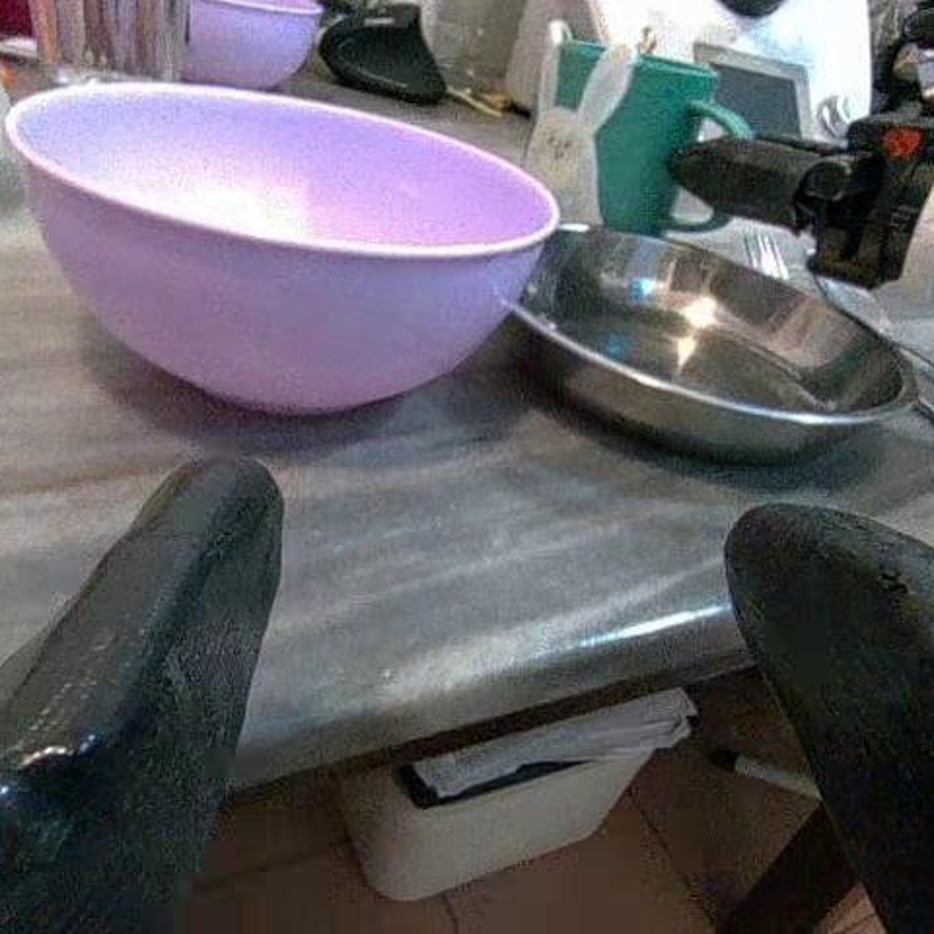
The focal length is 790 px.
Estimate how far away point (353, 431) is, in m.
0.221
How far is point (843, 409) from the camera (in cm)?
28.4
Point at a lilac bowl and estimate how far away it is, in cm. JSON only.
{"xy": [269, 244], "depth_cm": 16.1}
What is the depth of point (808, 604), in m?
0.086
